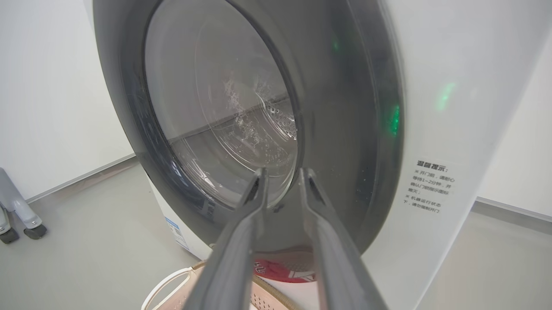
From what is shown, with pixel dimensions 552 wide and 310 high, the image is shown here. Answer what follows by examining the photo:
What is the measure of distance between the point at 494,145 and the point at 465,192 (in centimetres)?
4.1

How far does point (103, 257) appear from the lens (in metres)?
0.659

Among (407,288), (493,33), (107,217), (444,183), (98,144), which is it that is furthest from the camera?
(98,144)

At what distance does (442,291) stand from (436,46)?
0.603 meters

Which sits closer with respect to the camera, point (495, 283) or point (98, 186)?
point (495, 283)

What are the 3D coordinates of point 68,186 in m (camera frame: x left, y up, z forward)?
(1.095, -0.078, 1.073)

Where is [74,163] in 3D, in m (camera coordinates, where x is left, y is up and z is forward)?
(0.997, 0.040, 1.009)

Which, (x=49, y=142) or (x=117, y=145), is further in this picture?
(x=117, y=145)

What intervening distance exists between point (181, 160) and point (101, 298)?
48.0 centimetres

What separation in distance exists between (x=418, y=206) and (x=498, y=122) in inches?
3.41

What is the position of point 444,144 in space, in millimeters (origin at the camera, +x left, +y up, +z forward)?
(-129, 21, 157)

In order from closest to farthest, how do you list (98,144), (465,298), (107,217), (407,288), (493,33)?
(493,33) → (407,288) → (465,298) → (107,217) → (98,144)

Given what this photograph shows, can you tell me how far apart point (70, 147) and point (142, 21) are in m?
1.090

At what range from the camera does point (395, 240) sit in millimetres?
220

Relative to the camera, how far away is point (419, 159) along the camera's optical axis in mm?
170

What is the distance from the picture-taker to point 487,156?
14.4 cm

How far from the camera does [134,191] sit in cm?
99.4

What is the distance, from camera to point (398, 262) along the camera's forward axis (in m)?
0.231

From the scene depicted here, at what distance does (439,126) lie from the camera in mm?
154

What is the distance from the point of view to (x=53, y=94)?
867 mm

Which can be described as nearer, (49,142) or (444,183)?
(444,183)

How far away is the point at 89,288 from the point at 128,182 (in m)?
0.617

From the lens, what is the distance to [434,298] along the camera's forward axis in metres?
0.483
